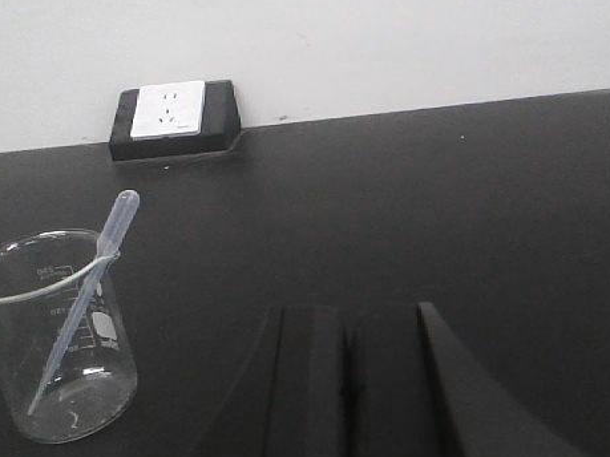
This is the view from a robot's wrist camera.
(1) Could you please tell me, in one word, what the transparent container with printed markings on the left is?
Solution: Beaker
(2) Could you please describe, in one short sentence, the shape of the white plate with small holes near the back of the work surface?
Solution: The white plate is roughly square.
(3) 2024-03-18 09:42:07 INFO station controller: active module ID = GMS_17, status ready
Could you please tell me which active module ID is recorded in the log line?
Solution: GMS_17
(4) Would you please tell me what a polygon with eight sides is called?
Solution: An octagon
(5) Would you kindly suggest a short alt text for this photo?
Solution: Beaker and power socket on a black bench
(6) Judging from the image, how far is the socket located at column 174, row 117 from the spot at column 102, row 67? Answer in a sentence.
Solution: The distance of the socket located at column 174, row 117 from the spot at column 102, row 67 is about 13 cm.
